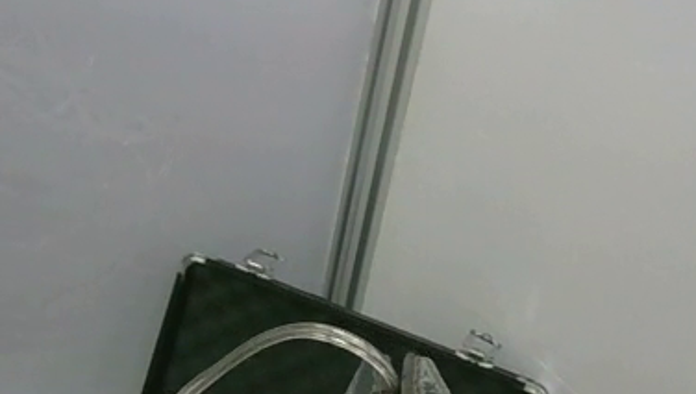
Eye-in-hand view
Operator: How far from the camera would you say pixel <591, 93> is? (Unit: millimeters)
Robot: The depth is 520 mm.
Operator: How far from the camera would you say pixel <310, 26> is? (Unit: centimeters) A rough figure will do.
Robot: 65 cm or so.
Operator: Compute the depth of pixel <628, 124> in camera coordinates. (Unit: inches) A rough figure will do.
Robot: Roughly 19 in.
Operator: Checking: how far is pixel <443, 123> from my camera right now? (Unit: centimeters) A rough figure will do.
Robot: It's about 65 cm away.
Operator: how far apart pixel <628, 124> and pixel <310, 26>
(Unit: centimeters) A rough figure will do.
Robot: Around 27 cm, point to point.
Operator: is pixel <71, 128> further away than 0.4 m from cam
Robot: Yes
